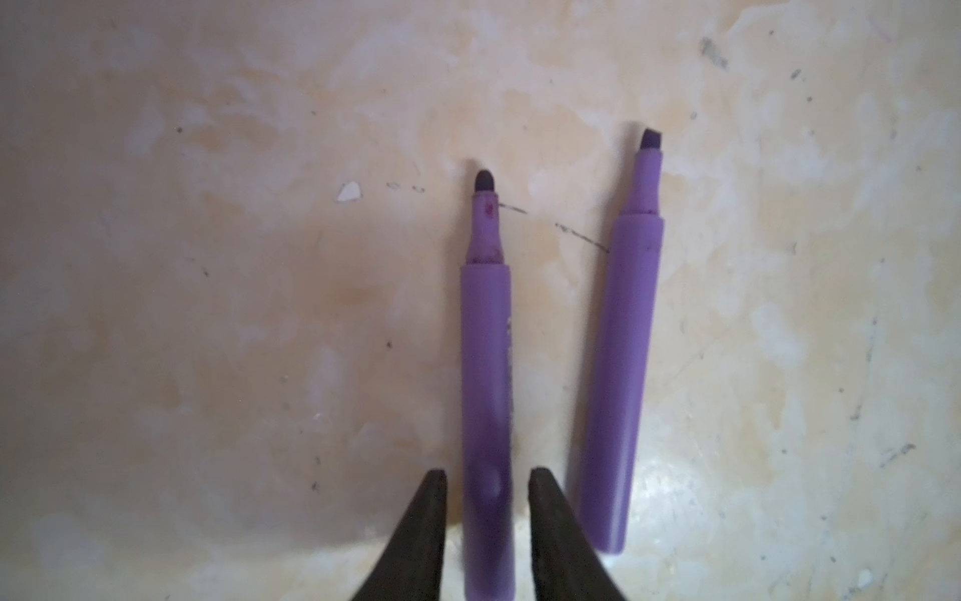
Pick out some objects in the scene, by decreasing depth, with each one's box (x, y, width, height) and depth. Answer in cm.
1. purple marker: [577, 129, 87, 424], 10.0 cm
2. purple marker: [461, 170, 54, 431], 9.4 cm

